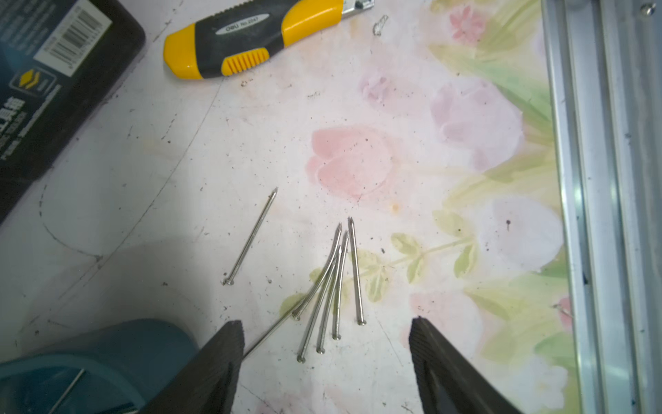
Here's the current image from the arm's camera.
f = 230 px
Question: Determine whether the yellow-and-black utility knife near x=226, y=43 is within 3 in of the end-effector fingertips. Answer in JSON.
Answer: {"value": false}

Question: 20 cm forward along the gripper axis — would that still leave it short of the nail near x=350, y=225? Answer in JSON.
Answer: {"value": false}

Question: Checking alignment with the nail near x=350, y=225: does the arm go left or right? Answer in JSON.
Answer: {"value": "right"}

